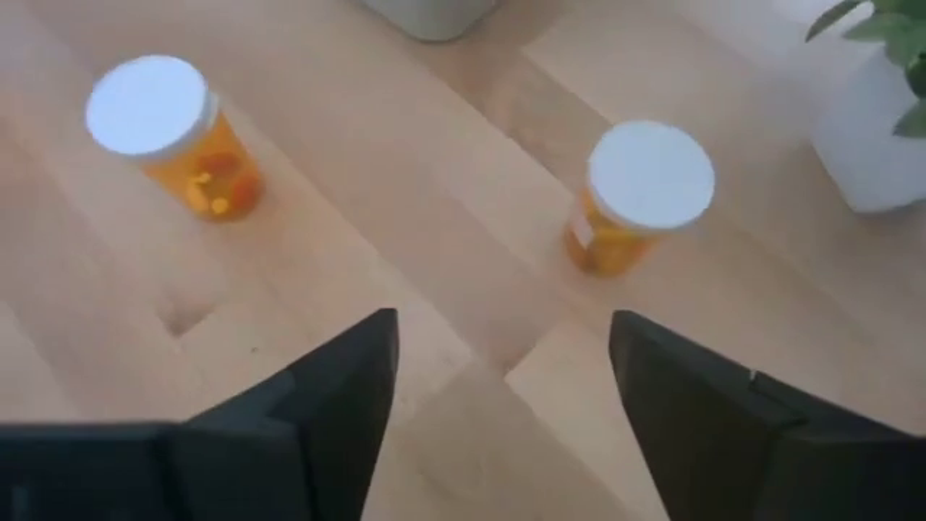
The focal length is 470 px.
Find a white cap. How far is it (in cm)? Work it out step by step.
Pixel: (651, 171)
Endpoints: (589, 176), (714, 176)
Apparent size = 714 - 589 = 125 px
Real size ~ 4.8 cm
Depth = focal length * real size / apparent size = 470 * 4.8 / 125 = 18.0 cm
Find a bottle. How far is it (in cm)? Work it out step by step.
Pixel: (155, 117)
Endpoints: (152, 177), (212, 93)
Apparent size = sqrt((212 - 152)**2 + (177 - 93)**2) = 103 px
Real size ~ 4.2 cm
Depth = focal length * real size / apparent size = 470 * 4.2 / 103 = 19.2 cm
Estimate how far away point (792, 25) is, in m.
0.291
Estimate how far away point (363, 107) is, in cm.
26.5
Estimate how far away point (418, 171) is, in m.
0.249
